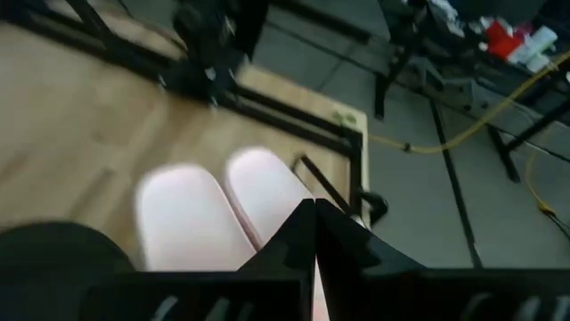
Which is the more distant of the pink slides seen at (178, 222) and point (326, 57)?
point (326, 57)
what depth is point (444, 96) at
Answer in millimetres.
about 3173 mm
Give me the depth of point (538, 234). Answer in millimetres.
about 2275 mm
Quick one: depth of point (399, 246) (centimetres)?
about 173.3 cm
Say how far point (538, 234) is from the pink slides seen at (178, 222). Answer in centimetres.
about 294.7 cm
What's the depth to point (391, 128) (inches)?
about 96.8 in
